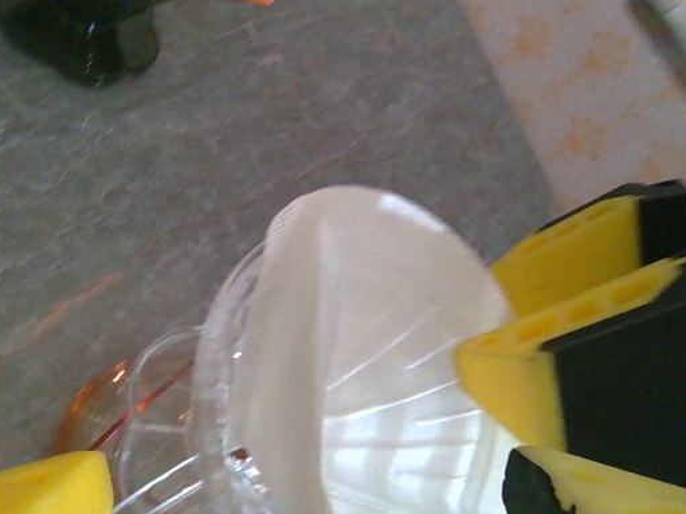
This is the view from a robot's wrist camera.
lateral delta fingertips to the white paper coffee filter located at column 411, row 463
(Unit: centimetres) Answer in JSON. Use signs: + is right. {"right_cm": 3.1}
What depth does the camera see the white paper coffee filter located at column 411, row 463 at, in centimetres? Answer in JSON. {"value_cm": 15.4}
